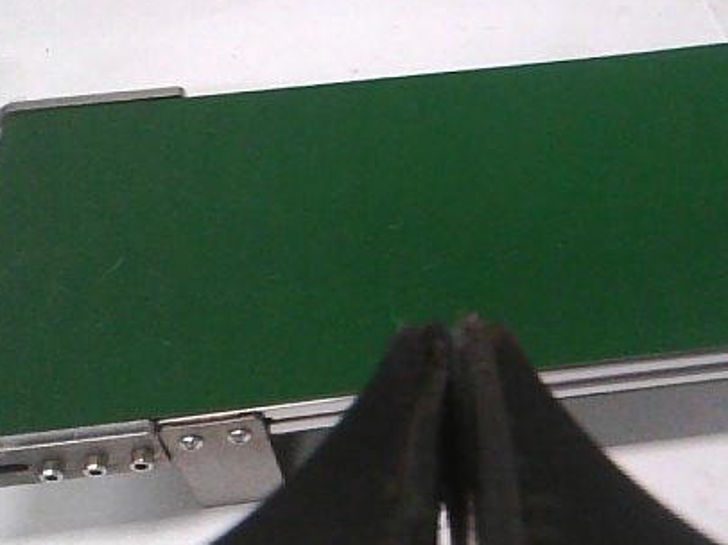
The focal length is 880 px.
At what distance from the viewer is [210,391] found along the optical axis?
12.04 inches

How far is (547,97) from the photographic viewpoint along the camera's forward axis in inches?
14.49

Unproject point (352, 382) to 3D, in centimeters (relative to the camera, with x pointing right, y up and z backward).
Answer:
(-0.4, -3.7, -30.3)

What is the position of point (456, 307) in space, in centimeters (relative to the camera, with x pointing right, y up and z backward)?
(3.3, -1.3, -31.5)

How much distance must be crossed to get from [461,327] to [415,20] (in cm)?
42.1

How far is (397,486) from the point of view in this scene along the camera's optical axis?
77 millimetres

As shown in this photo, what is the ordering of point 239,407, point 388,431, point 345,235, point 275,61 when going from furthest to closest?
1. point 275,61
2. point 345,235
3. point 239,407
4. point 388,431

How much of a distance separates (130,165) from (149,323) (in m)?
0.077

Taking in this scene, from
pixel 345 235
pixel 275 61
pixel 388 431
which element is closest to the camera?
pixel 388 431

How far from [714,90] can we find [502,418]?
1.056 feet

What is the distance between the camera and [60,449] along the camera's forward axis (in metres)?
0.301

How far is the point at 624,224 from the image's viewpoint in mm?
328

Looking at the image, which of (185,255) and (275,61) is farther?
(275,61)

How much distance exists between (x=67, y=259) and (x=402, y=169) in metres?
0.130

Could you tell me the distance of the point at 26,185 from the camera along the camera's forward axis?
364 millimetres

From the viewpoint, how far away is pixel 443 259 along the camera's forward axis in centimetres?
32.7

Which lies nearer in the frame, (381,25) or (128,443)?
(128,443)

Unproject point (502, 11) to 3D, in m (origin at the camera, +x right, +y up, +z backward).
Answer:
(0.082, 0.154, -0.503)

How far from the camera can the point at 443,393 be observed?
0.098m

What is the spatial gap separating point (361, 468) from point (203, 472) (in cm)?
26.2

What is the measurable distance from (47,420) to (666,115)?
26.0cm

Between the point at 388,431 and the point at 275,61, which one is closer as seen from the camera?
the point at 388,431

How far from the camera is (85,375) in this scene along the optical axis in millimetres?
313
